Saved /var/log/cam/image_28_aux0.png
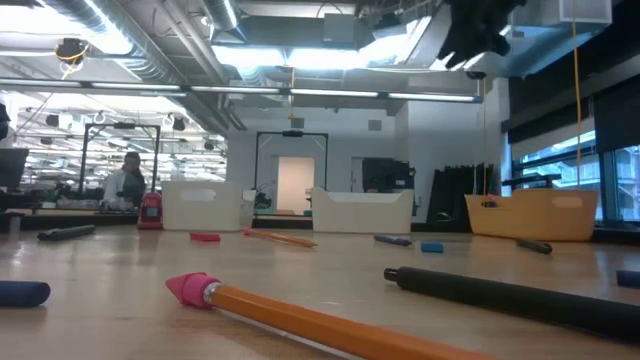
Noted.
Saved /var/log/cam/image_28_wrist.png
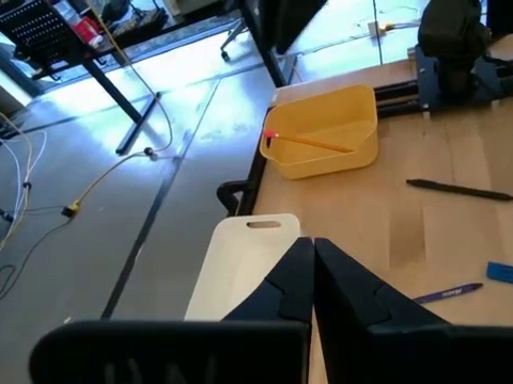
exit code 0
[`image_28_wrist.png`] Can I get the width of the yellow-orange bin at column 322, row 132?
About 0.219 m.
